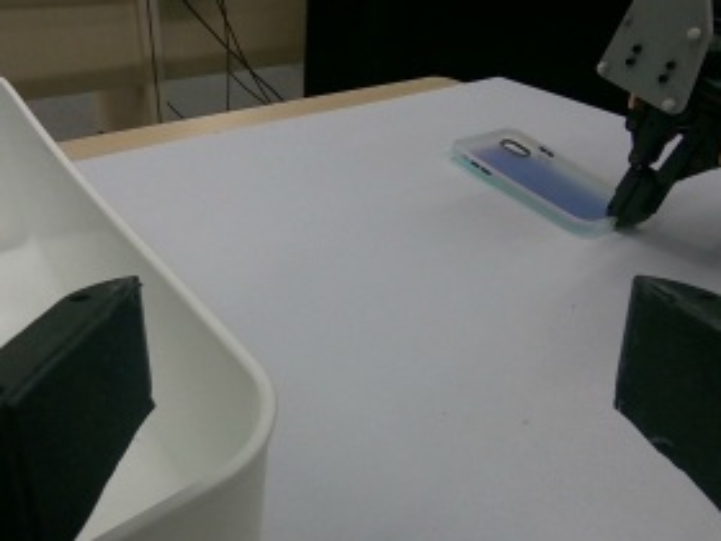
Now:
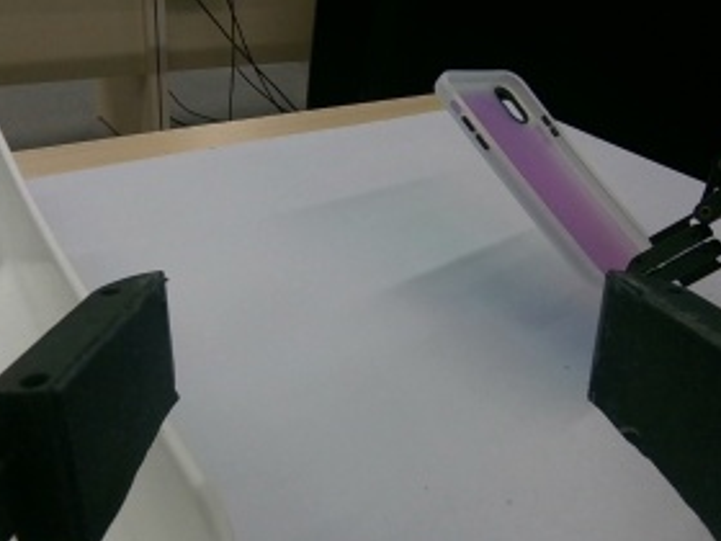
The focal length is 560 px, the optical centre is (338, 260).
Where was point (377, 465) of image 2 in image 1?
[394, 397]
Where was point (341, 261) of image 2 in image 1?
[348, 225]
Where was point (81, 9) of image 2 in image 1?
[76, 23]
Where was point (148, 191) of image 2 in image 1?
[157, 174]
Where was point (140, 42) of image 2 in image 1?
[136, 53]
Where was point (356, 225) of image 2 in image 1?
[360, 194]
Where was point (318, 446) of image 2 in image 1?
[337, 384]
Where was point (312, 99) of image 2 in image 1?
[308, 91]
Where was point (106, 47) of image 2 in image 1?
[103, 60]
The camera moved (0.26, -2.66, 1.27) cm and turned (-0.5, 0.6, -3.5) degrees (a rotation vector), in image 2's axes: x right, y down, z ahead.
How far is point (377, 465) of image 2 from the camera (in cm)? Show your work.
In image 1: (394, 397)
Lens distortion: small
Corrected for the turn = (394, 397) rotated by (0.5, -0.6, 3.5) degrees = (380, 395)
Disparity in y = 395 − 465 = -70 px
Pixels from centre = 395 − 260 = 135 px
Depth = (focal length × move down − pixels from centre × move ahead) / disparity = (560 × (-2.66) − 135 × 1.27) / (-70) = (-1489.6 − 171.45) / (-70) = -1661.05 / (-70) = 23.7 cm
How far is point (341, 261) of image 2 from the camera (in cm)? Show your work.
In image 1: (348, 225)
Lens distortion: small
Corrected for the turn = (348, 225) rotated by (0.5, -0.6, 3.5) degrees = (344, 221)
Disparity in y = 221 − 261 = -40 px
Pixels from centre = 221 − 260 = -39 px
Depth = (focal length × move down − pixels from centre × move ahead) / disparity = (560 × (-2.66) − (-39) × 1.27) / (-40) = (-1489.6 − (-49.53)) / (-40) = -1440.07 / (-40) = 36.0 cm
